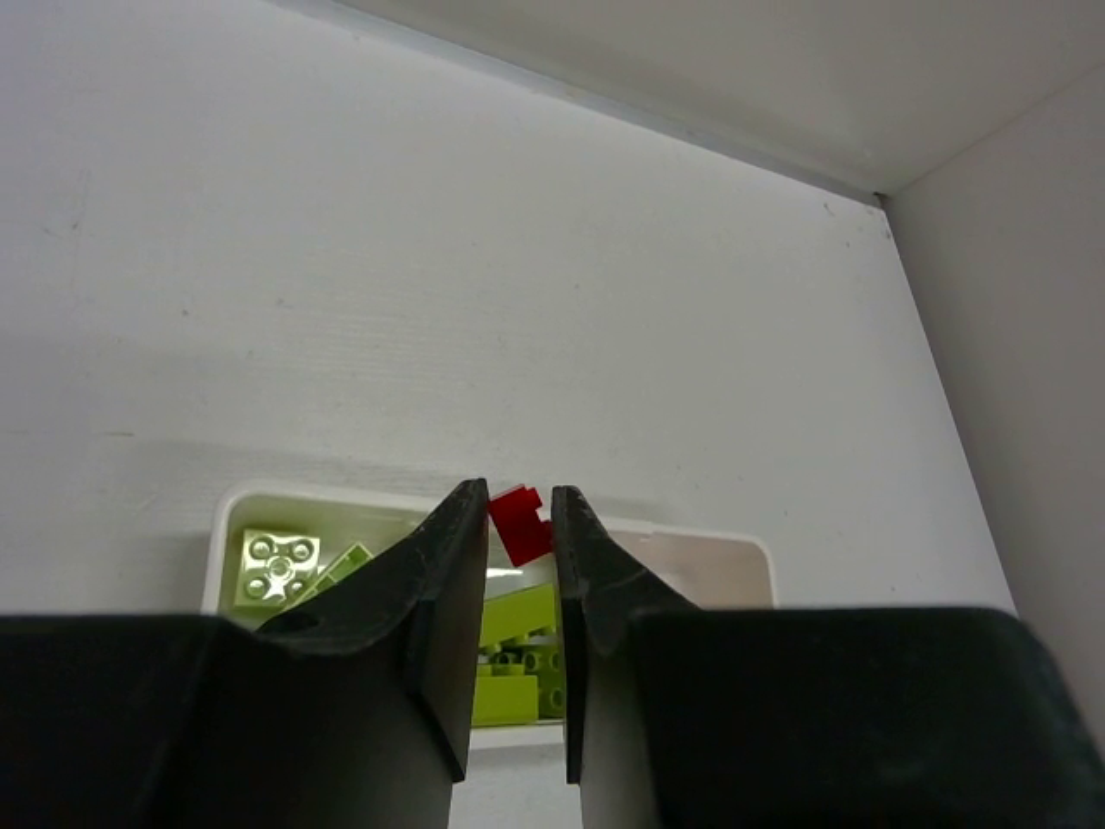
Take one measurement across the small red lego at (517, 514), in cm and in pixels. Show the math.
Real size ≈ 1.6 cm
Endpoints: (507, 490), (537, 558)
Size in the image = √((537 - 507)² + (558 - 490)²) = 74 px
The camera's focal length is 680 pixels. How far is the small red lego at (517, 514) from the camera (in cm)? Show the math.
Depth = focal length · real size / size in the image = 680 · 1.6 / 74 = 14.7 cm
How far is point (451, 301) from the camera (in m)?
0.397
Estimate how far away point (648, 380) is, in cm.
46.1
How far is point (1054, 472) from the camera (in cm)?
63.2
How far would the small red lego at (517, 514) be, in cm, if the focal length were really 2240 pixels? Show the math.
Depth = focal length · real size / size in the image = 2240 · 1.6 / 74 = 48.4 cm
